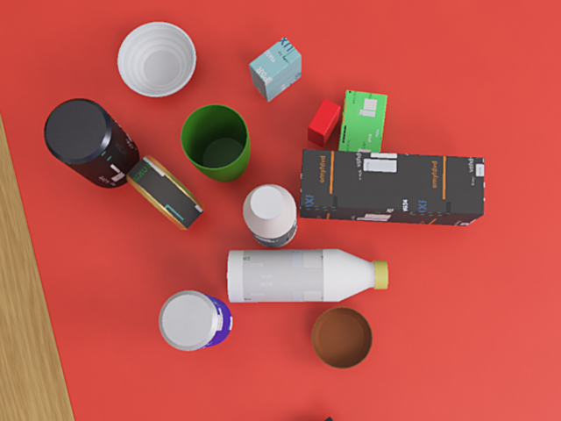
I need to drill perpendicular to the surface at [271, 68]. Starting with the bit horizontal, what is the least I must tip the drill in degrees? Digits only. 90
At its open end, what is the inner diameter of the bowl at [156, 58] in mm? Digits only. 84
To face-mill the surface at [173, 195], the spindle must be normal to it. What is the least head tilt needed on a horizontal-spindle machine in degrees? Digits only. 65
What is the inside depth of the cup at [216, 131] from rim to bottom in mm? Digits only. 92
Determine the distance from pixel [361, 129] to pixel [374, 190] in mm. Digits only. 92
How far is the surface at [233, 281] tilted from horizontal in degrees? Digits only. 17
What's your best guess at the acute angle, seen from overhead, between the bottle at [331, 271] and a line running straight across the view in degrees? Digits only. 0
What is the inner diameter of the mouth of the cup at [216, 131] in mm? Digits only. 64
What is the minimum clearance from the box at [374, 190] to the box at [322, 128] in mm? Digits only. 23
